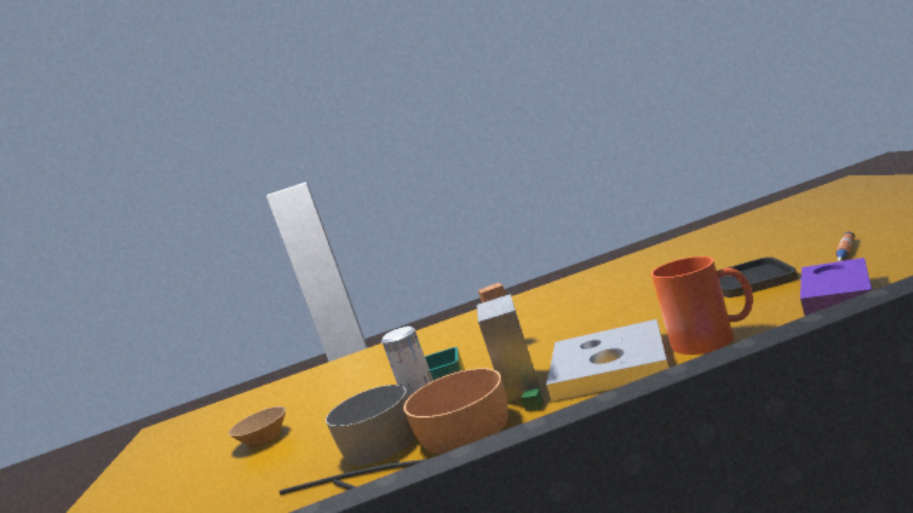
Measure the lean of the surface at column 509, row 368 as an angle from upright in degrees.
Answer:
0
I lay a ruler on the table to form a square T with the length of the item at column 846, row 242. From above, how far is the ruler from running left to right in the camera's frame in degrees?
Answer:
41
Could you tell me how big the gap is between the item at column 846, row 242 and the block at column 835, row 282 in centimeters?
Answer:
8.3
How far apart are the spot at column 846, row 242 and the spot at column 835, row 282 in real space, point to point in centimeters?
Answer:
24.1
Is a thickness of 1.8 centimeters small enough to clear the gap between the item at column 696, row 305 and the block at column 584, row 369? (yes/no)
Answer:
No.
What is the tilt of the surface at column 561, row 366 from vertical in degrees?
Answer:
90
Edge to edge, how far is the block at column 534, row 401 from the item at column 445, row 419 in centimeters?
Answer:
1.9
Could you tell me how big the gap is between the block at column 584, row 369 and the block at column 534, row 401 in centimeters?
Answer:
1.1
